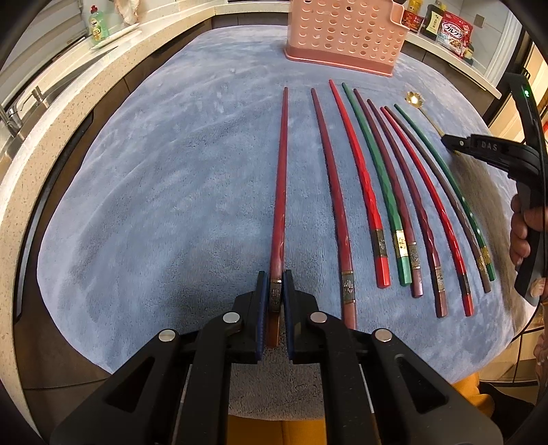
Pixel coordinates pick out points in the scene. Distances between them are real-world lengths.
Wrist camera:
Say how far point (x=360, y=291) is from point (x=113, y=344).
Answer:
approximately 0.174 m
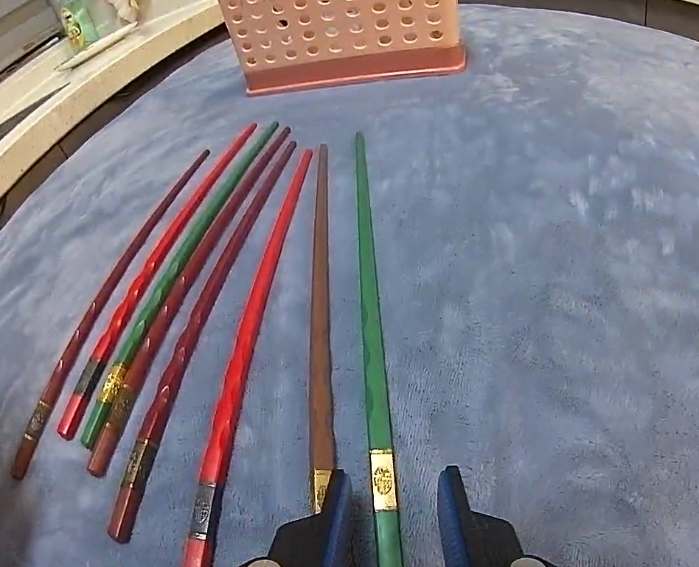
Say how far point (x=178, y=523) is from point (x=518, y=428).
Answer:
approximately 0.119 m
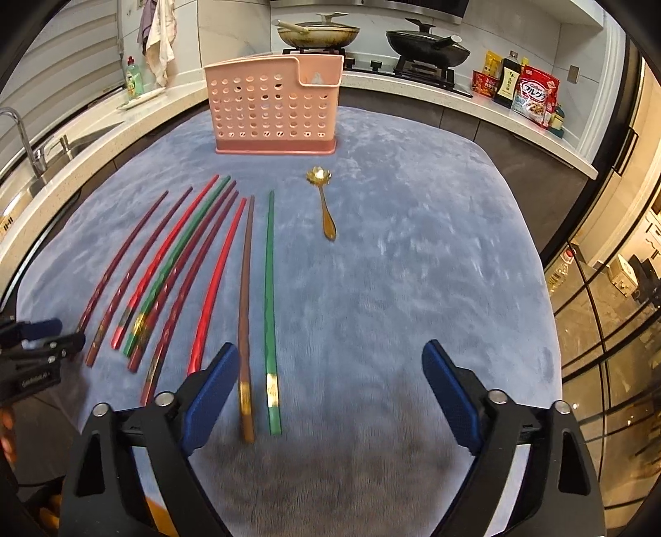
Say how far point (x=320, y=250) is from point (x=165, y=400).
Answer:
approximately 0.179 m
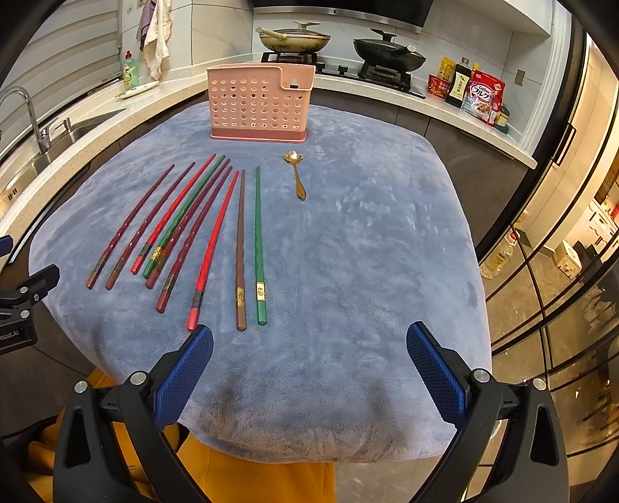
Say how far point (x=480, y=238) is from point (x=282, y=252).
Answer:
approximately 1.187 m
